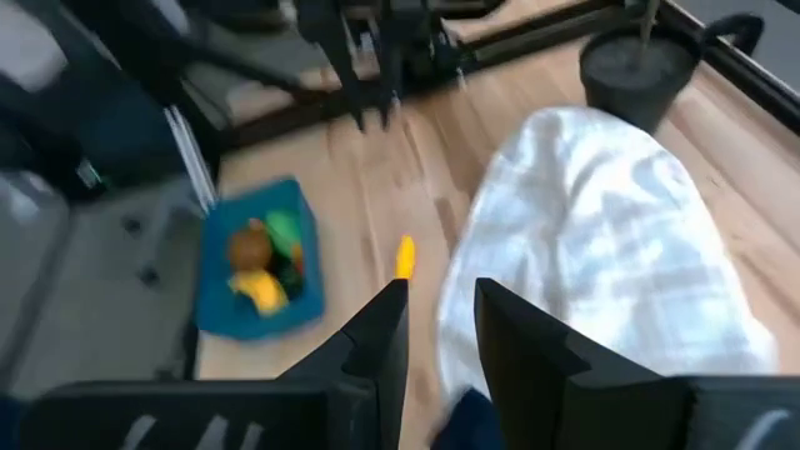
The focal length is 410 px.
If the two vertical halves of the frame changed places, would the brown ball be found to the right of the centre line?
yes
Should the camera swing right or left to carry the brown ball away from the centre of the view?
right
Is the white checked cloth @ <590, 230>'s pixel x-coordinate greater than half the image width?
yes
